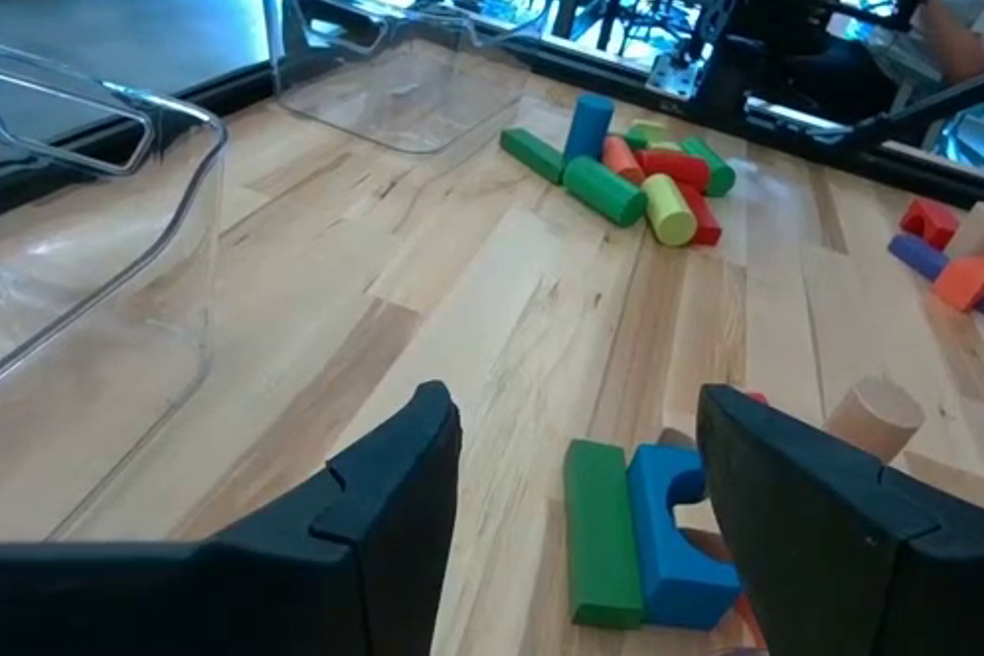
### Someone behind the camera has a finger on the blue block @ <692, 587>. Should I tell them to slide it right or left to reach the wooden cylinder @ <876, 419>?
right

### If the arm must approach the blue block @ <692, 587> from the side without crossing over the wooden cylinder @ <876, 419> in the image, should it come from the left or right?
left

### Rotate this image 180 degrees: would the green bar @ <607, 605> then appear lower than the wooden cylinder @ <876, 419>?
no

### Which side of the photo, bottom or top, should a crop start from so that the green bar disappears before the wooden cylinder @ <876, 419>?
bottom

